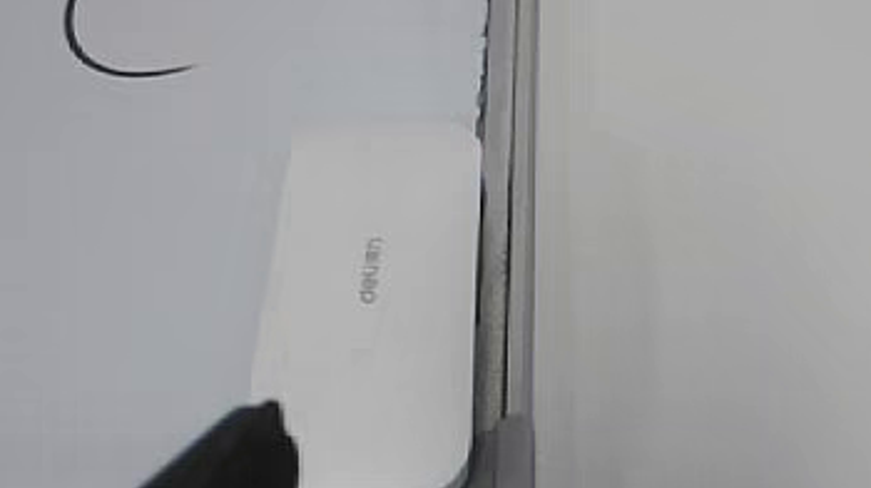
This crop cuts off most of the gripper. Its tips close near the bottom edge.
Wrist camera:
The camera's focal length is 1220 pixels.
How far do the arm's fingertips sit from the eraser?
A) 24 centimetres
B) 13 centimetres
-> A
